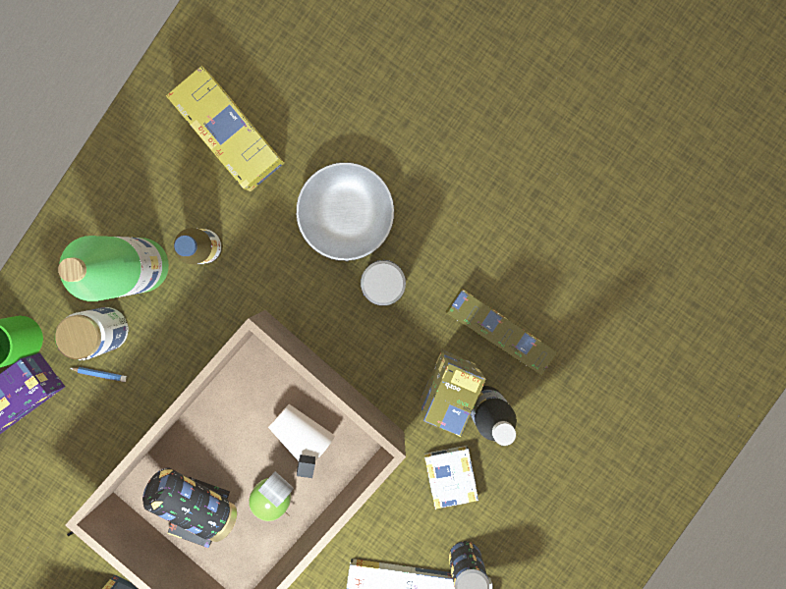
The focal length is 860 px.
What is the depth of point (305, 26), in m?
1.373
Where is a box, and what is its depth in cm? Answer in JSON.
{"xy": [225, 129], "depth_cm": 131.3}
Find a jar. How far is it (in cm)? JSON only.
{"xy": [189, 505], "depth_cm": 128.3}
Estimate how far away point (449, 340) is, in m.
1.400
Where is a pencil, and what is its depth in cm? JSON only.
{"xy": [100, 374], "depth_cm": 139.2}
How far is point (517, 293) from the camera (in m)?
1.397
